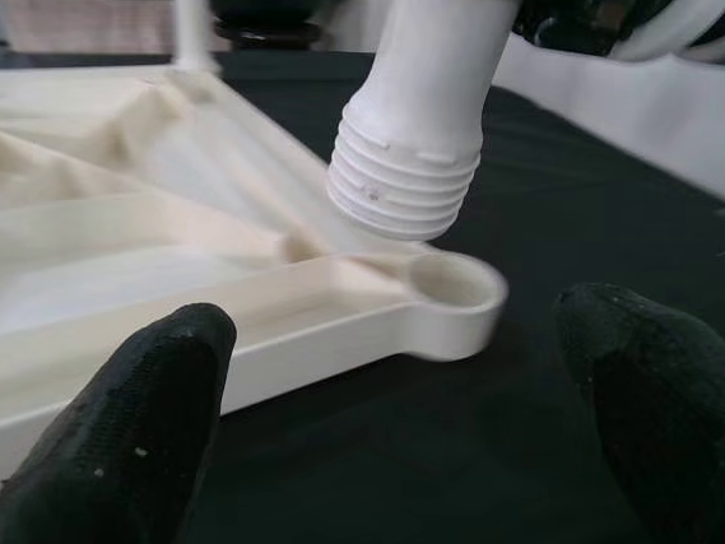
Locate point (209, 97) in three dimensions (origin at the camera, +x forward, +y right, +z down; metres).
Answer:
(0.570, -0.170, -0.194)

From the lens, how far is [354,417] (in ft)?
0.833

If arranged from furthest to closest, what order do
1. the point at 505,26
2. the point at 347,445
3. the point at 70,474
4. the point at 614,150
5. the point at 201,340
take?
the point at 614,150
the point at 347,445
the point at 505,26
the point at 201,340
the point at 70,474

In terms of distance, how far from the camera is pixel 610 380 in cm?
8.1

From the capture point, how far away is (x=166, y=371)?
0.238ft

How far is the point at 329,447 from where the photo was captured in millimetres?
238

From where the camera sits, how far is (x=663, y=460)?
0.070 metres

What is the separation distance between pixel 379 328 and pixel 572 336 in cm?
17.7

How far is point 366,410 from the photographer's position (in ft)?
0.846

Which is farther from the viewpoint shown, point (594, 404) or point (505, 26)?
point (505, 26)

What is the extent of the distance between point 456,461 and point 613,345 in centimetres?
17.7

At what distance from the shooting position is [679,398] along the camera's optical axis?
67 mm

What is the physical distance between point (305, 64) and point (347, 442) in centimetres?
73.9

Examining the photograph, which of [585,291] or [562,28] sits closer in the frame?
[585,291]

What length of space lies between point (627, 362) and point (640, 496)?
0.062ft

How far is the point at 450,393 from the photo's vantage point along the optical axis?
0.899 feet

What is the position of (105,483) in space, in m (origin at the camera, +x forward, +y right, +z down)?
(0.059, -0.029, 0.024)

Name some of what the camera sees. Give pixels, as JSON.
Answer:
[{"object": "empty round socket", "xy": [451, 284]}]
